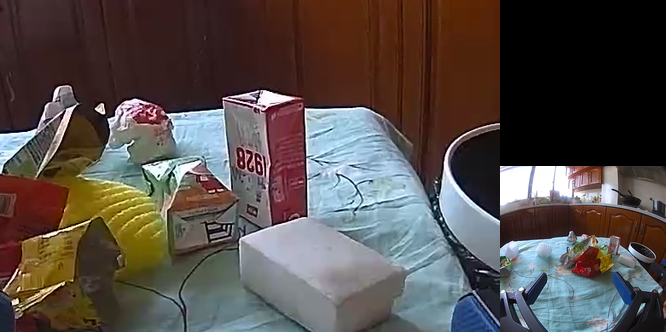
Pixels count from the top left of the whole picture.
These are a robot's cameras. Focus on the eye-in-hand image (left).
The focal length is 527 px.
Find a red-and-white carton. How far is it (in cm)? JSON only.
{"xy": [266, 170], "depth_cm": 32.9}
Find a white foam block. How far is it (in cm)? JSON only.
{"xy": [321, 276], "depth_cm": 23.9}
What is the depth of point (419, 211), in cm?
33.1
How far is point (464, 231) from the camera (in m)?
0.287
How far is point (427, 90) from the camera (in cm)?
92.2
